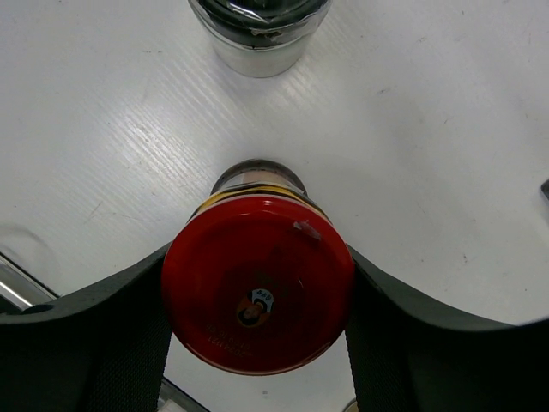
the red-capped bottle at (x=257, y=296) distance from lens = 11 centimetres
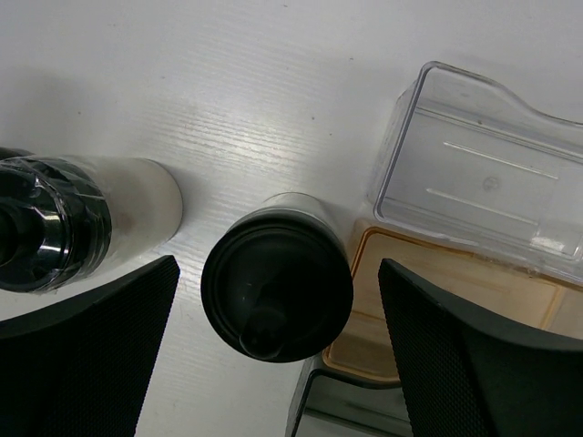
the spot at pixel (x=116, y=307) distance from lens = 10 centimetres
